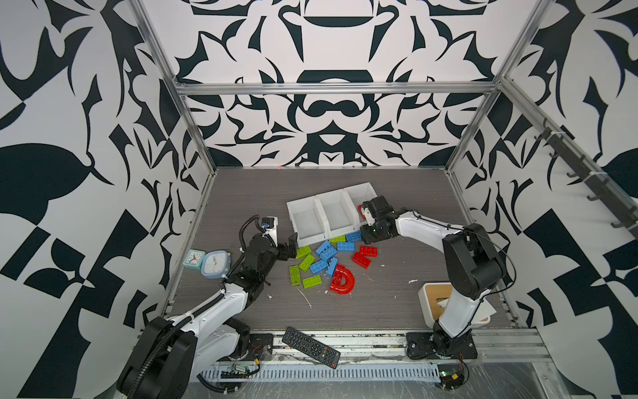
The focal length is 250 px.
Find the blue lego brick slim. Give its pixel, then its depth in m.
(333, 261), 0.906 m
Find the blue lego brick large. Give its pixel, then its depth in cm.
(326, 251), 93.1 cm
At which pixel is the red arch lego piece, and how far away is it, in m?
(343, 281), 0.885 m
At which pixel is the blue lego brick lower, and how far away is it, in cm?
(316, 267), 90.4 cm
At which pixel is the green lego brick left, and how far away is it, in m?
(294, 271), 0.891 m
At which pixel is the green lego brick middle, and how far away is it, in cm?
(309, 259), 93.9 cm
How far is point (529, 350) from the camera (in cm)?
76.1
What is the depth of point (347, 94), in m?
0.99
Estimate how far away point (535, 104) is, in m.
0.79
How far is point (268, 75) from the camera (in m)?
0.93
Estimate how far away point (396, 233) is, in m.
0.71
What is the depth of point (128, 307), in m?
0.73
